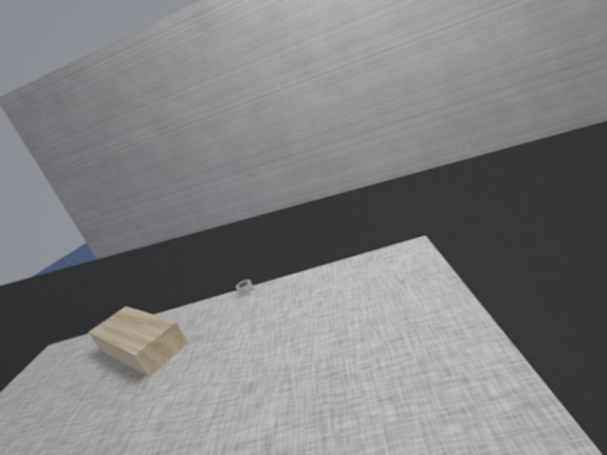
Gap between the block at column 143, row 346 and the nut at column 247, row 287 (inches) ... 2 in
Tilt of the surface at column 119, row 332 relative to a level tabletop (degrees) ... 0°
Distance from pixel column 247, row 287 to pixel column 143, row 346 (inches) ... 3 in
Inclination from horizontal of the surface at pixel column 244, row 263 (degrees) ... 0°
